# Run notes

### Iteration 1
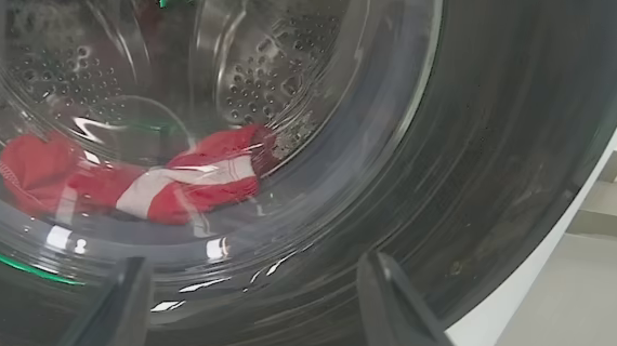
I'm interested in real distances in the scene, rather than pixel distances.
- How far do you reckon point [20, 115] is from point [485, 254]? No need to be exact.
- ~12 in

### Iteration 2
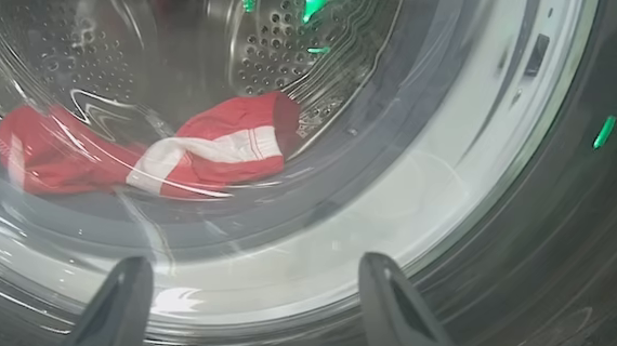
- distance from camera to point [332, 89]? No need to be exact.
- ~13 in
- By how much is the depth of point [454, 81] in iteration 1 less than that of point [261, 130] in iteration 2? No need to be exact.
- 3 in

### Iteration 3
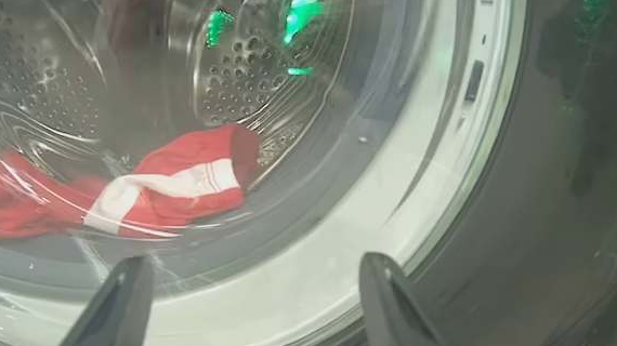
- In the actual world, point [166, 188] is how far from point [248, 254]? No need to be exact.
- ~3 in
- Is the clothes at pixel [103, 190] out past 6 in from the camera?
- Yes
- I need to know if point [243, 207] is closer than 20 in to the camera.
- Yes

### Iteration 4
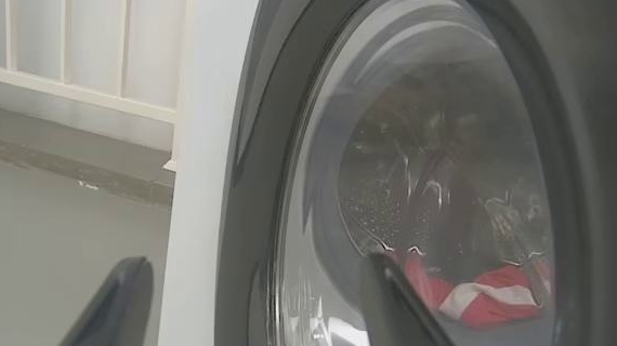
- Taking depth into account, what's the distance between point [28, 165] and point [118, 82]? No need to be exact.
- ~14 in
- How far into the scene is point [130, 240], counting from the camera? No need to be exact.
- ~48 in
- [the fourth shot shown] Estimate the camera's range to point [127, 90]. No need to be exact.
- ~59 in
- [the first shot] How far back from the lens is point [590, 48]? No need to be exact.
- ~11 in

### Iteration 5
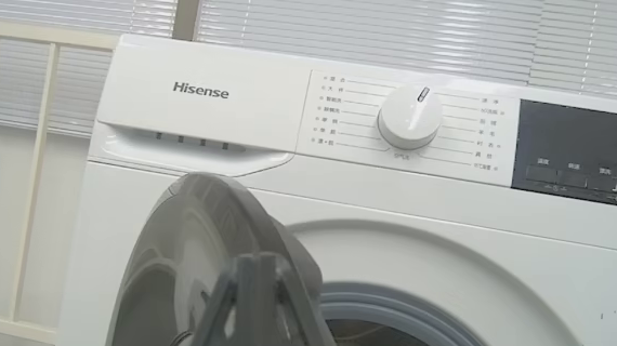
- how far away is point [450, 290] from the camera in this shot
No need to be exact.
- ~20 in
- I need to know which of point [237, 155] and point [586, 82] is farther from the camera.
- Point [586, 82]
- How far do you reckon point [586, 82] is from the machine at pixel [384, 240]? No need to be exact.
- ~47 in
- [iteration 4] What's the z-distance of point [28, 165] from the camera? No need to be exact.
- ~58 in
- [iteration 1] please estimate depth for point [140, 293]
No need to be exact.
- ~4 in
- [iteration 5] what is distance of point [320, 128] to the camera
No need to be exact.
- ~20 in
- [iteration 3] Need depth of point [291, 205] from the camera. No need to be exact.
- ~13 in
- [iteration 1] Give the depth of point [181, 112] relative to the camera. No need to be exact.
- ~15 in
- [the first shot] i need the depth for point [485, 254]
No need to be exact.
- ~13 in
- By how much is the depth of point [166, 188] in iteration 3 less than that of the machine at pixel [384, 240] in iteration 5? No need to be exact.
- 6 in
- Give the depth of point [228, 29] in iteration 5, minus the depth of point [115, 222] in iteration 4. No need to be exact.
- 8 in
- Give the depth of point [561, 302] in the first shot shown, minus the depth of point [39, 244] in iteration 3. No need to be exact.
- 33 in
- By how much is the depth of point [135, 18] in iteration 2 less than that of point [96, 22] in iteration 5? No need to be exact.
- 48 in
